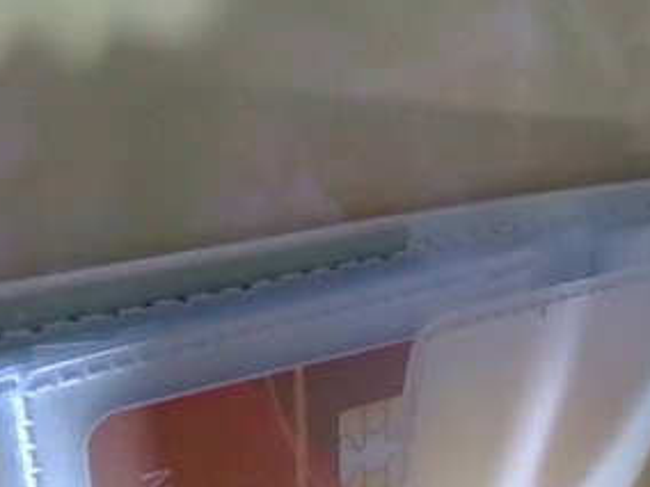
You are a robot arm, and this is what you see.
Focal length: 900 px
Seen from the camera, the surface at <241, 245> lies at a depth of three inches.
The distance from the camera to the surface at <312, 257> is three inches.
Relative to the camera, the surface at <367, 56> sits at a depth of three inches.
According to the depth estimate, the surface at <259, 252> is three inches from the camera.
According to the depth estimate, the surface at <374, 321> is three inches from the camera.
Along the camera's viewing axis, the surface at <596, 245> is four inches out.
